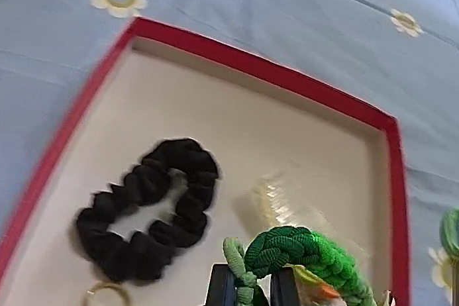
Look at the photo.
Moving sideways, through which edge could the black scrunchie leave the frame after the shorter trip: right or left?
Left
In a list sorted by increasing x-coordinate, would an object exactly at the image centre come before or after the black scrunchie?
After
